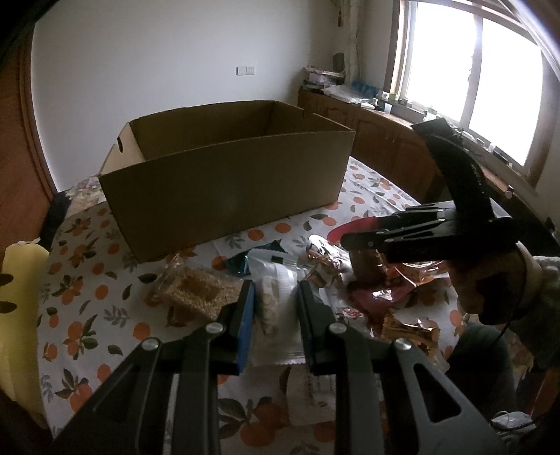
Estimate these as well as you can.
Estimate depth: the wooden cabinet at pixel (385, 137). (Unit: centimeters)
Approx. 130.3 centimeters
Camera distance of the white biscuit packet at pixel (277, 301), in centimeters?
Approx. 11.3 centimeters
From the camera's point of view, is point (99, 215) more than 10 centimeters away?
Yes
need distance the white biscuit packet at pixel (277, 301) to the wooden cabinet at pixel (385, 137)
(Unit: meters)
Approx. 1.597 meters
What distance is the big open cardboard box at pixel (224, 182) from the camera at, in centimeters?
Approx. 21.4 centimeters
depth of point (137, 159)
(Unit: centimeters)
Approx. 29.0 centimeters
